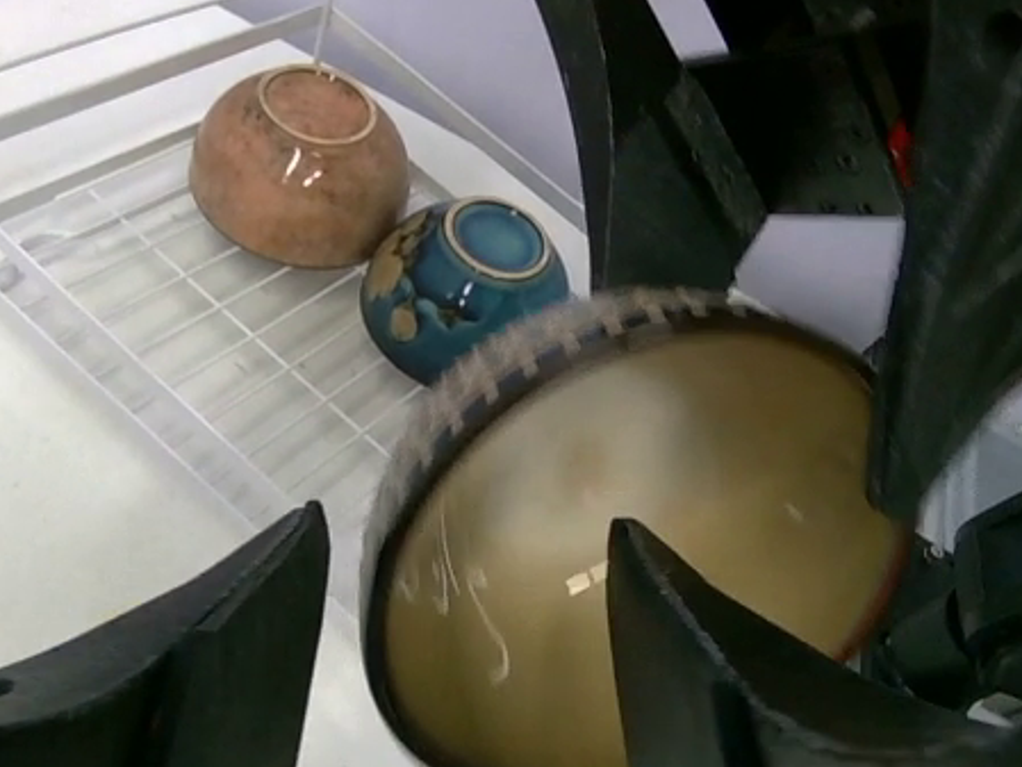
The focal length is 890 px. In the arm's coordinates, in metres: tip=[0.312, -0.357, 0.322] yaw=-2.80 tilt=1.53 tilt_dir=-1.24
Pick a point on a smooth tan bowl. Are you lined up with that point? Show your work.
Smooth tan bowl: at (301, 162)
Spot straight below the gripper: (466, 534)
Offset right in the image ≈ -0.050 m
Offset up in the image ≈ 0.326 m
Image right, in the arm's axes = (cos(yaw), sin(yaw)) = (cos(-2.80), sin(-2.80)) = (-0.942, -0.335)
Image up, in the arm's axes = (-sin(yaw), cos(yaw)) = (0.335, -0.942)
Move = offset right × image right + offset up × image up = -0.050 × (-0.942, -0.335) + 0.326 × (0.335, -0.942) = (0.156, -0.290) m
Goal = tip + move = (0.312, -0.357) + (0.156, -0.290) = (0.468, -0.647) m
Length of the move = √(0.156² + (-0.290)²) = 0.329 m
Lined up (within 0.02 m)? 0.329 ≥ 0.02, so no
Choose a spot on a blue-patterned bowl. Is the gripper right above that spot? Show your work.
Blue-patterned bowl: at (467, 265)
Spot straight below the gripper: (466, 534)
Offset right in the image ≈ 0.043 m
Offset up in the image ≈ 0.269 m
Image right, in the arm's axes = (cos(yaw), sin(yaw)) = (cos(-2.80), sin(-2.80)) = (-0.942, -0.335)
Image up, in the arm's axes = (-sin(yaw), cos(yaw)) = (0.335, -0.942)
Move = offset right × image right + offset up × image up = 0.043 × (-0.942, -0.335) + 0.269 × (0.335, -0.942) = (0.050, -0.268) m
Goal = tip + move = (0.312, -0.357) + (0.050, -0.268) = (0.362, -0.625) m
Length of the move = √(0.050² + (-0.268)²) = 0.273 m
Lined up (within 0.02 m)? 0.273 ≥ 0.02, so no
